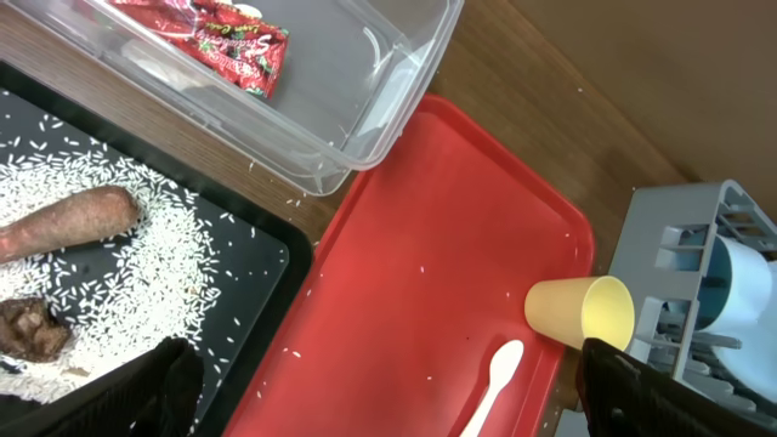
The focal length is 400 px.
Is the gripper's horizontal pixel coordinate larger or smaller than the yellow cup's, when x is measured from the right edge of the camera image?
larger
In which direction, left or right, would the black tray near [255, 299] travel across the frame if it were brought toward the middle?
right
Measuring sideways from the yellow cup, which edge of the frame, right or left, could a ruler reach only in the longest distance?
left
